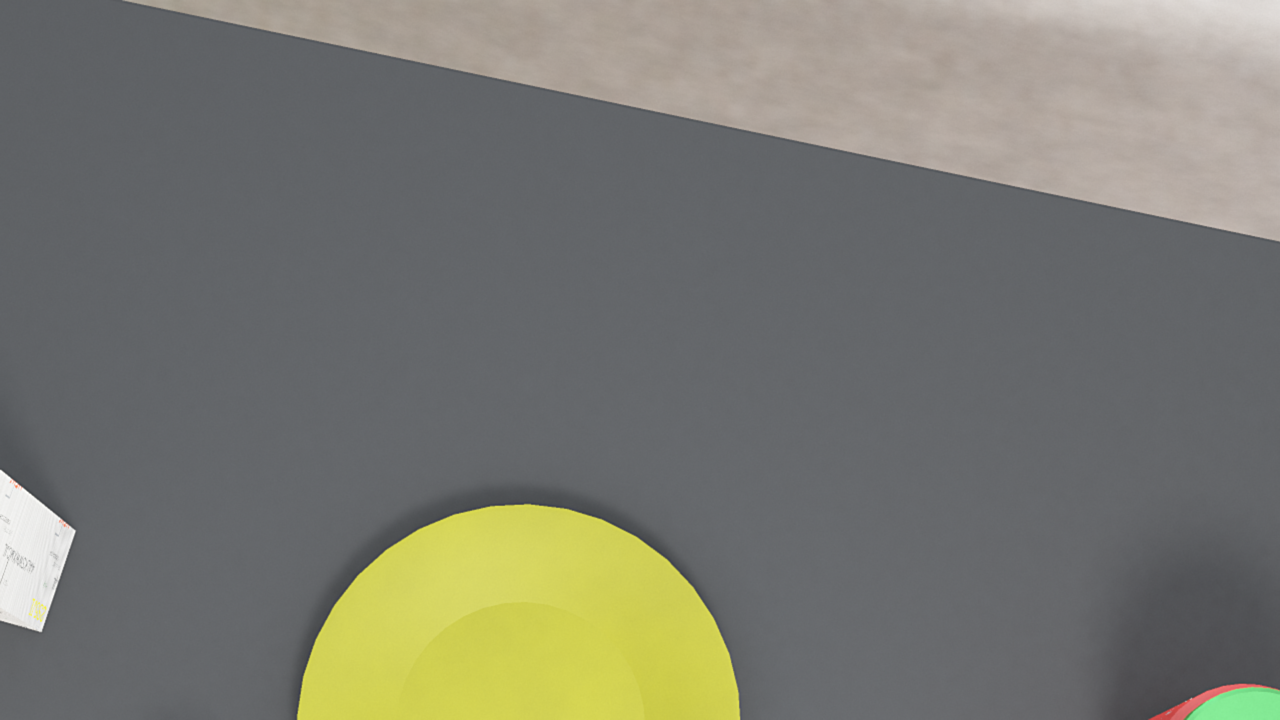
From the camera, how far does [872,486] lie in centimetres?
118.1

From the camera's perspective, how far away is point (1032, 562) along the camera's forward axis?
1.17 m

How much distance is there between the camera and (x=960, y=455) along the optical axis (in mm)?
1184

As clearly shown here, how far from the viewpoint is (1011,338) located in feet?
3.93

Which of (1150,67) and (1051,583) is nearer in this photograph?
(1051,583)

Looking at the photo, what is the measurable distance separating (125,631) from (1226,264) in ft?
1.82

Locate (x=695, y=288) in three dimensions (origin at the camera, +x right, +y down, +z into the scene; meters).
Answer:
(0.027, -0.035, 1.203)

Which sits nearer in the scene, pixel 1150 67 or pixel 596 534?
pixel 596 534

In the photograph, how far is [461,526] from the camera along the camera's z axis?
1.16m

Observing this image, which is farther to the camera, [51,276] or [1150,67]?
[1150,67]

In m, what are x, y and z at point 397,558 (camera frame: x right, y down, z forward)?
(-0.112, 0.092, 1.152)

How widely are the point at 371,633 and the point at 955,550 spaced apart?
276mm

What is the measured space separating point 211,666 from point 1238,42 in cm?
75.6

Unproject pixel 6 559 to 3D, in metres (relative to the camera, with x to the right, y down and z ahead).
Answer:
(-0.273, 0.086, 1.074)

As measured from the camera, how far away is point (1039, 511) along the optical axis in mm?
1178

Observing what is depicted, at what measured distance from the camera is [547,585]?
116.1cm

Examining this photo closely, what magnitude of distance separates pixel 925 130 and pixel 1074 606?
0.69 metres

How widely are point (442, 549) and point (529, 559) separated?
41 mm

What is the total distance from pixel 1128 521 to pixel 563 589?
269 millimetres

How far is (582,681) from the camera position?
1.15m

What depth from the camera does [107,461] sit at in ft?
3.88
